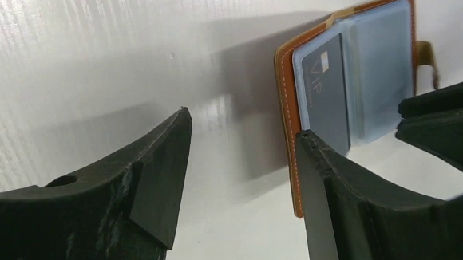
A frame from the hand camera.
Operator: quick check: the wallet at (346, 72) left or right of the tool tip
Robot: Right
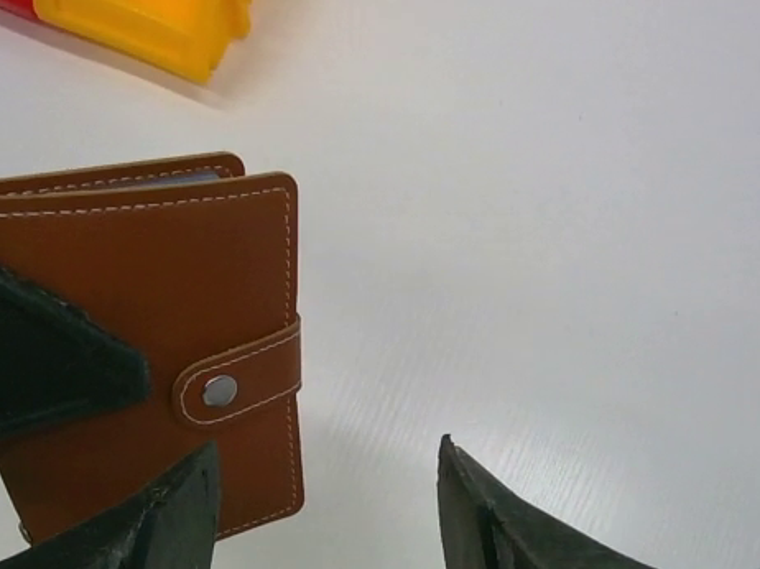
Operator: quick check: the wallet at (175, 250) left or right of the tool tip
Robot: Left
